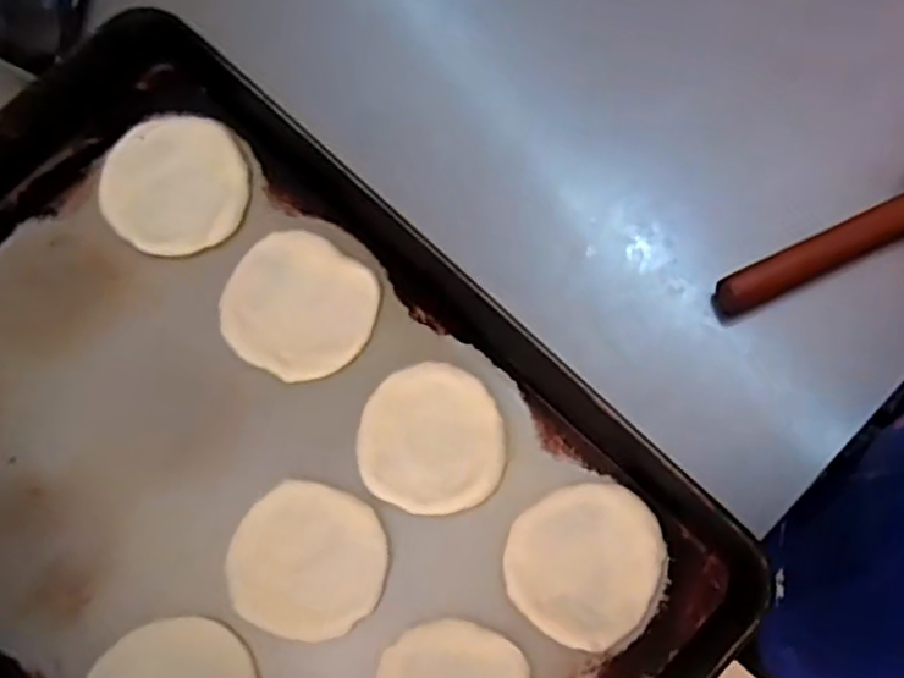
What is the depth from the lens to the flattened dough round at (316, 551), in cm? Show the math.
Edges: (224, 564), (388, 564)
Actual size across the line of sight: about 10.7 cm
Size in pixels = 388 - 224 = 164 px
Focal length: about 800 px
Depth = focal length * actual size / size in pixels = 800 * 10.7 / 164 = 52.2 cm
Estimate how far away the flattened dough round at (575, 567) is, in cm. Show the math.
Edges: (587, 481), (587, 652)
Actual size across the line of sight: about 11.1 cm
Size in pixels = 652 - 481 = 171 px
Depth = focal length * actual size / size in pixels = 800 * 11.1 / 171 = 51.9 cm
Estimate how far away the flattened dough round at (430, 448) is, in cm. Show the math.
Edges: (430, 361), (430, 516)
Actual size across the line of sight: about 10.4 cm
Size in pixels = 516 - 361 = 155 px
Depth = focal length * actual size / size in pixels = 800 * 10.4 / 155 = 53.7 cm
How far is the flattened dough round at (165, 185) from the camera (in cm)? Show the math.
Edges: (98, 185), (251, 185)
Actual size across the line of sight: about 11.0 cm
Size in pixels = 251 - 98 = 153 px
Depth = focal length * actual size / size in pixels = 800 * 11.0 / 153 = 57.5 cm
